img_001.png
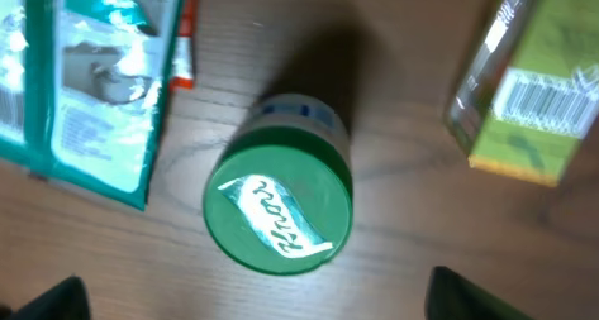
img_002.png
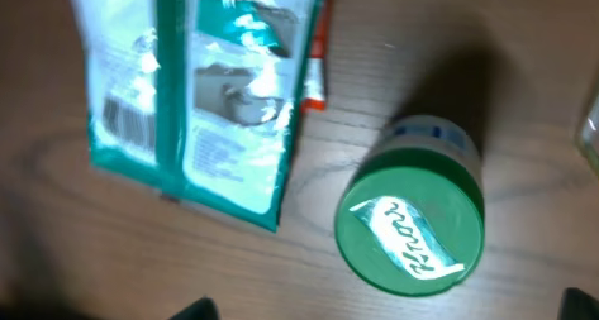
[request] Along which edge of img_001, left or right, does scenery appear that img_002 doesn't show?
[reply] Right
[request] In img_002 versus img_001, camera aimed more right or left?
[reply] Left
